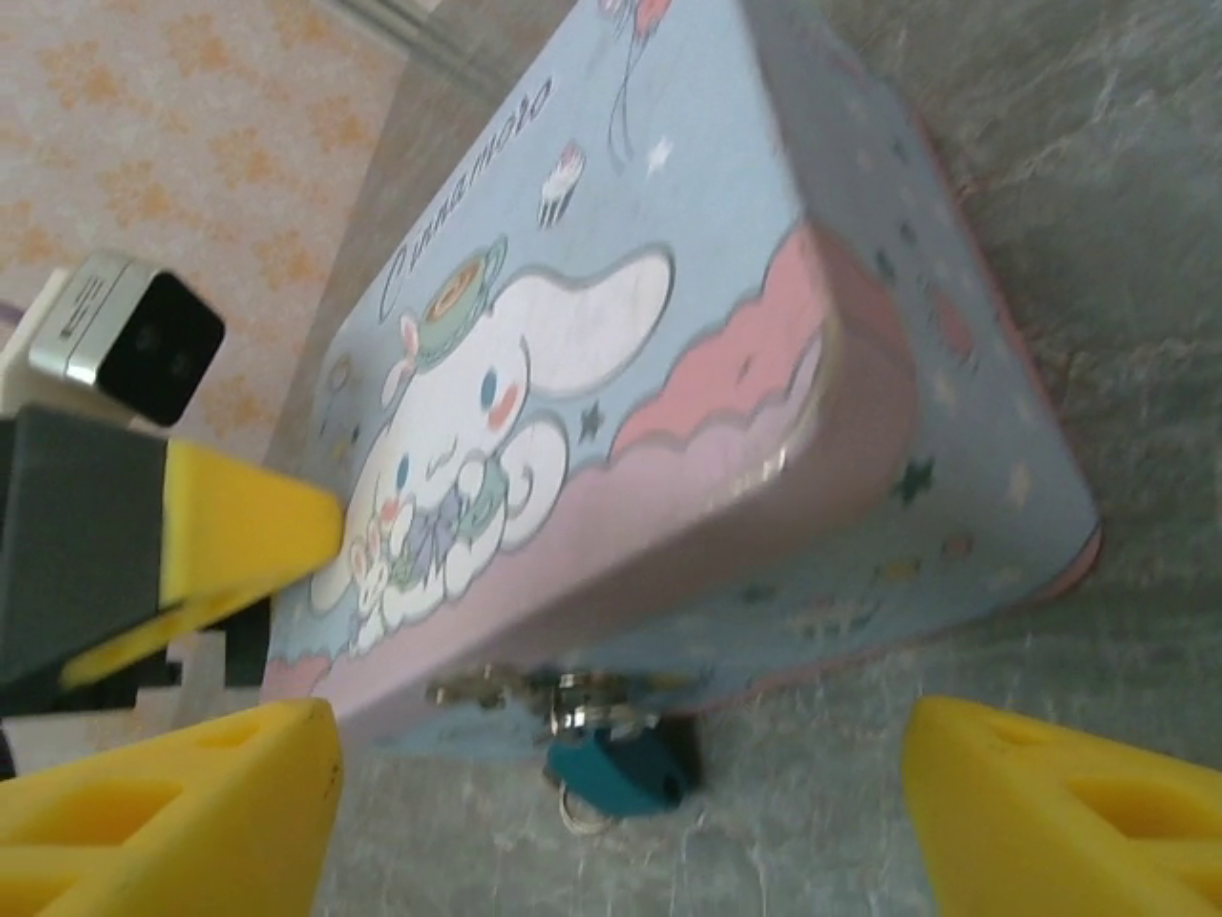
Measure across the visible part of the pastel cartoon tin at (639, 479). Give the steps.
Real size ≈ 14.2 cm
Opposite edges: (513, 88), (714, 708)
Size in pixels = √((714 - 513)² + (708 - 88)²) = 652 px
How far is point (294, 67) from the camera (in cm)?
68.5
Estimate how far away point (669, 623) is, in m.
0.11
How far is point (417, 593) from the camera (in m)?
0.13
